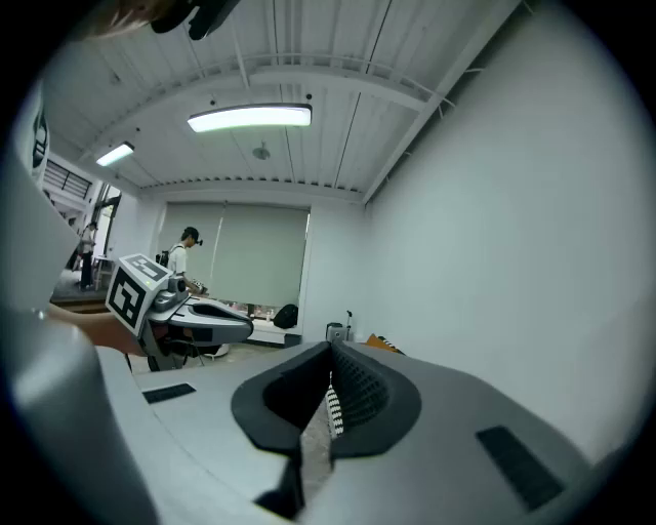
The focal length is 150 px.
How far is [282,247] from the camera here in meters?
3.166

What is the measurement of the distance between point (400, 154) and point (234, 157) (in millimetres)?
2665

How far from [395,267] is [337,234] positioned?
1516mm

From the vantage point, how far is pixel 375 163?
7.164 feet

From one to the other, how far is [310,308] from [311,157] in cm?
262.5

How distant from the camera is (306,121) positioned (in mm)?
1217

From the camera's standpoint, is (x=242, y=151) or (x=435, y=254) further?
(x=242, y=151)

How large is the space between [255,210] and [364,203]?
2.385m

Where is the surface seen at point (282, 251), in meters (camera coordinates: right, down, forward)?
(-1.000, -0.248, 3.158)

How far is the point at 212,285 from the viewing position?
2938mm

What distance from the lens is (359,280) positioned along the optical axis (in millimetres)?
2972

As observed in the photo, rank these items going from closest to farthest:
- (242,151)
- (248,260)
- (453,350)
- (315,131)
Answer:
1. (453,350)
2. (315,131)
3. (242,151)
4. (248,260)

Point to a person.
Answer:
(181, 253)

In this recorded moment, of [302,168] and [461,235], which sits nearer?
[461,235]

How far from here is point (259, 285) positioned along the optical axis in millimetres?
3051

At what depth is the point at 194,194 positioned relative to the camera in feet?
9.594

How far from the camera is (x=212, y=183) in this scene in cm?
278.8

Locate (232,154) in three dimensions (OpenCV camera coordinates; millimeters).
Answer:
(-1679, -1872, 2076)
